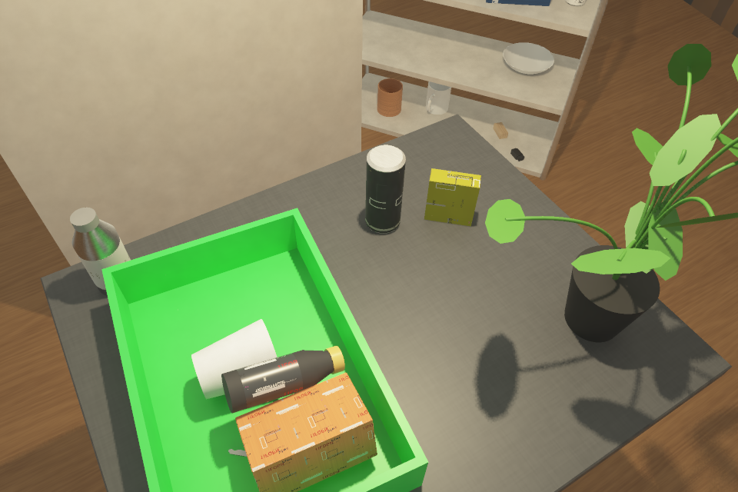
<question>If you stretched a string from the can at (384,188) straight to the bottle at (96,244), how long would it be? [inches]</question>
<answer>14.7</answer>
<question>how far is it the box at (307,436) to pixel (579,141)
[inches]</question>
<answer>68.8</answer>
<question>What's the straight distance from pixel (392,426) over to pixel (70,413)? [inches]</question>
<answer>42.0</answer>
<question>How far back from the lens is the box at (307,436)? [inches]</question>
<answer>23.4</answer>
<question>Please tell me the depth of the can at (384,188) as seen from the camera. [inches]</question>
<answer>31.3</answer>
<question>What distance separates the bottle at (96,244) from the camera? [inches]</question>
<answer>28.4</answer>
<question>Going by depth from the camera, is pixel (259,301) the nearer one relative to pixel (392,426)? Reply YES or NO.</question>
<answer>NO</answer>
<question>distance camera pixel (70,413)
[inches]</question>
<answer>54.7</answer>
